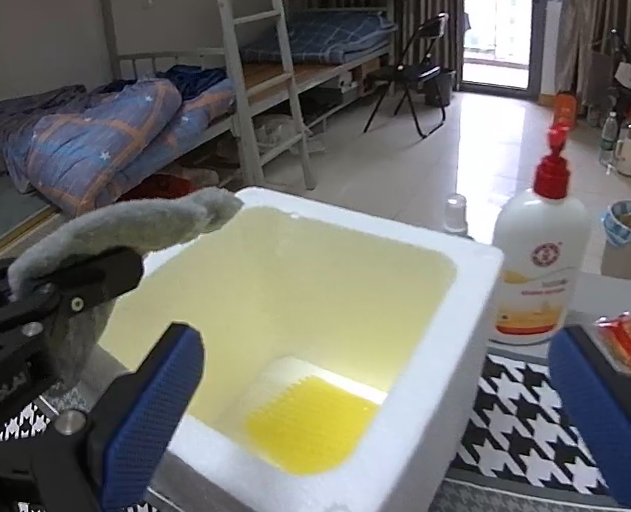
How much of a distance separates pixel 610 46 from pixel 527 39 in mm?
760

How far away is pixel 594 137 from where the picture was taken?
2.490 meters

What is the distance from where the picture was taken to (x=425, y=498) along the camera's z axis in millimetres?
213

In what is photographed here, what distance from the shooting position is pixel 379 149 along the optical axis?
256.6 centimetres

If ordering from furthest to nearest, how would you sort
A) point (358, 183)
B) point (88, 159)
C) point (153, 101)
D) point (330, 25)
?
1. point (330, 25)
2. point (358, 183)
3. point (153, 101)
4. point (88, 159)

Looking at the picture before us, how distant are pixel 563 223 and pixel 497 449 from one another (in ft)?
0.570

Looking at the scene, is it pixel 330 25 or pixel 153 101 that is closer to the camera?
pixel 153 101

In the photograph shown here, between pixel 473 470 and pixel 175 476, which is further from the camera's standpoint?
pixel 473 470

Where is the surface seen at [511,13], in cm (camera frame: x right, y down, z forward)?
(155.2, -195.0, 295.0)

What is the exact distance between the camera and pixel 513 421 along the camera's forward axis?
301mm

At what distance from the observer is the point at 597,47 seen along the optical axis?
2.485 meters

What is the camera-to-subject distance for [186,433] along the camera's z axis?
149 millimetres

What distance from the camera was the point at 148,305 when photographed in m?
0.235

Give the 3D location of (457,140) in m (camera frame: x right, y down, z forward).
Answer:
(0.884, -0.718, 2.612)

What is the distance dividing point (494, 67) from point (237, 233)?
3.720 metres

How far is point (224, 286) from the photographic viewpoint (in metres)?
0.282

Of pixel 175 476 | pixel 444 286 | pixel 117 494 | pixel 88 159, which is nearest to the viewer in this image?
pixel 117 494

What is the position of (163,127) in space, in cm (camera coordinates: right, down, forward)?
(-57.2, -45.6, 152.6)

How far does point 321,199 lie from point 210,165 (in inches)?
25.84

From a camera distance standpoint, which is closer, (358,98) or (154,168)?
(154,168)

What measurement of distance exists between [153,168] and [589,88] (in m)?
2.792

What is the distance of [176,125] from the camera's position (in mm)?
1593

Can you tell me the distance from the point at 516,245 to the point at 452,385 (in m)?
0.179
